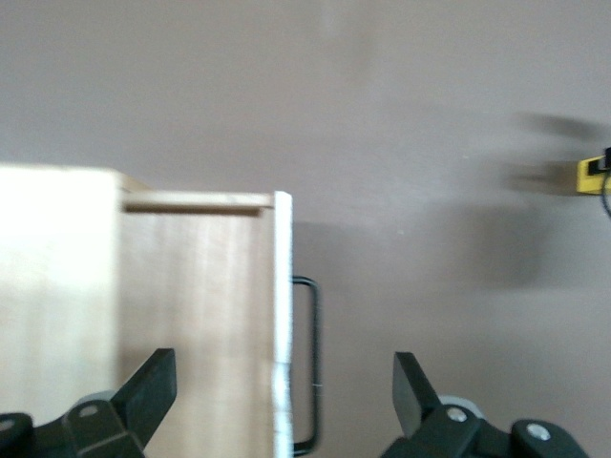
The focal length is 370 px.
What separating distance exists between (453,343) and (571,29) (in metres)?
0.526

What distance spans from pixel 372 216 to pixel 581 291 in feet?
1.179

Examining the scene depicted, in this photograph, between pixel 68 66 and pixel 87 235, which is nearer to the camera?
pixel 87 235

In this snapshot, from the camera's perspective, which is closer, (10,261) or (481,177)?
(10,261)

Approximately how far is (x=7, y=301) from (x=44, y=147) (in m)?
0.277

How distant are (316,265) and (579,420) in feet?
1.568

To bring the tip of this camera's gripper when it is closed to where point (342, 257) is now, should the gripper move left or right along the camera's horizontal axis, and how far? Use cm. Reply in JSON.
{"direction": "right", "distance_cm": 5.7}

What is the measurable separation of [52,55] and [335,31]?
36.3cm

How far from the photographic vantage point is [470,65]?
548 millimetres

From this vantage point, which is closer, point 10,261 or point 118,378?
point 10,261

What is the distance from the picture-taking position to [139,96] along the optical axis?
18.37 inches

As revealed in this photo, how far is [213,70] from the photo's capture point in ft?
1.587

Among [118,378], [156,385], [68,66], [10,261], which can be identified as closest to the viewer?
[156,385]

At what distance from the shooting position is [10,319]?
0.247m

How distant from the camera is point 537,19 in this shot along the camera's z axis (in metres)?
0.570

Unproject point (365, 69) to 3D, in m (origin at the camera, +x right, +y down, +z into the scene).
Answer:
(0.080, -0.232, 0.521)

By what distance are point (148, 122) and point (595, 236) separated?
0.680 meters

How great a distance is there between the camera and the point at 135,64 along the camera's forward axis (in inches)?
18.37

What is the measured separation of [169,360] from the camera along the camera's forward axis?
0.150m

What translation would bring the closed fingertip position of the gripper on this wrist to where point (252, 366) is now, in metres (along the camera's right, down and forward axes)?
(-0.036, 0.048, 0.141)

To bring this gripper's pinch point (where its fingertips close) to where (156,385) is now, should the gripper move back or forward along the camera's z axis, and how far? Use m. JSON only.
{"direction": "back", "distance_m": 0.032}

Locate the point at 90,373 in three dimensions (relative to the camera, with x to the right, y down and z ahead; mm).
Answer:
(-152, 98, 255)

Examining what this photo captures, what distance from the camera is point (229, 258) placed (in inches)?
12.09

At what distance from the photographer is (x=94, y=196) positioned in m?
0.258

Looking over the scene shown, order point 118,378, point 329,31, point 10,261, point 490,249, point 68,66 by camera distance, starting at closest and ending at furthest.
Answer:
point 10,261, point 118,378, point 68,66, point 329,31, point 490,249

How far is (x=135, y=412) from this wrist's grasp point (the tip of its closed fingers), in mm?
65

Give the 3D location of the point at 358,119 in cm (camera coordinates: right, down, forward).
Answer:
(7.0, -15.9, 51.8)
